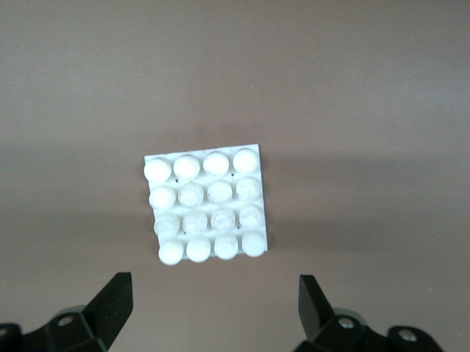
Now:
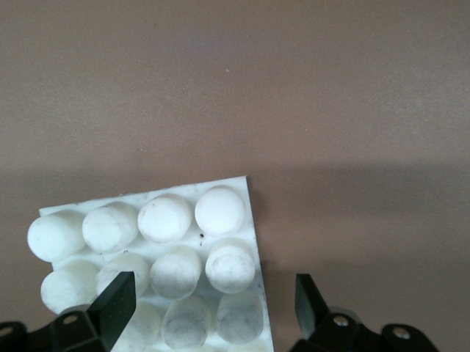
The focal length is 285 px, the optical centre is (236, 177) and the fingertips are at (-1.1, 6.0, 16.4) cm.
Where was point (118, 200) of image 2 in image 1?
[189, 153]
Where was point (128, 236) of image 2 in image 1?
[197, 172]
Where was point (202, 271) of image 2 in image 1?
[233, 192]
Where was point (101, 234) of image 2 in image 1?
[185, 169]
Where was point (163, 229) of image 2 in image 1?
[217, 168]
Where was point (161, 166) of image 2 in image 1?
[213, 136]
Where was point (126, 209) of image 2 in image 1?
[195, 158]
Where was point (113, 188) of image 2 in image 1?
[185, 146]
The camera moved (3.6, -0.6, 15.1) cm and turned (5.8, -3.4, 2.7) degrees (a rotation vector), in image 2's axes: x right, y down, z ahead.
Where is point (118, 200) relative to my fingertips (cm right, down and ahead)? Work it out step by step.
In image 1: (189, 153)
Lens distortion: small
With the camera's turn undone = (189, 153) rotated by (-5.8, 3.4, -2.7) degrees = (206, 184)
Parallax in x = 206 − 118 = 88 px
Pixels from centre = 206 − 236 = -30 px
Depth = (focal length × move right − pixels from centre × move ahead) ÷ parallax = (285 × 3.6 − (-30) × 15.1) ÷ 88 = (1026 − (-453)) ÷ 88 = 1479 ÷ 88 = 16.8 cm
Right of the camera = (x − centre x) × depth ÷ focal length = (118 − 236) × 16.8 ÷ 285 = -7.0 cm
Down from the camera = (y − centre y) × depth ÷ focal length = (200 − 177) × 16.8 ÷ 285 = 1.4 cm
Offset = (right, down, depth) − fingertips = (-7.0, 1.4, 16.8) − (-1.1, 6.0, 16.4) = (-5.9, -4.6, 0.4) cm
Between the fingers? no
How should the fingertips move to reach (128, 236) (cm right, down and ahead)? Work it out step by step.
In image 1: (197, 172)
Lens distortion: small
With the camera's turn undone = (197, 172) rotated by (-5.8, 3.4, -2.7) degrees = (214, 202)
Parallax in x = 214 − 128 = 86 px
Pixels from centre = 214 − 236 = -22 px
Depth = (focal length × move right − pixels from centre × move ahead) ÷ parallax = (285 × 3.6 − (-22) × 15.1) ÷ 86 = (1026 − (-332.2)) ÷ 86 = 1358.2 ÷ 86 = 15.8 cm
Right of the camera = (x − centre x) × depth ÷ focal length = (128 − 236) × 15.8 ÷ 285 = -6.0 cm
Down from the camera = (y − centre y) × depth ÷ focal length = (236 − 177) × 15.8 ÷ 285 = 3.3 cm
Offset = (right, down, depth) − fingertips = (-6.0, 3.3, 15.8) − (-1.1, 6.0, 16.4) = (-4.9, -2.7, -0.6) cm
Between the fingers? no
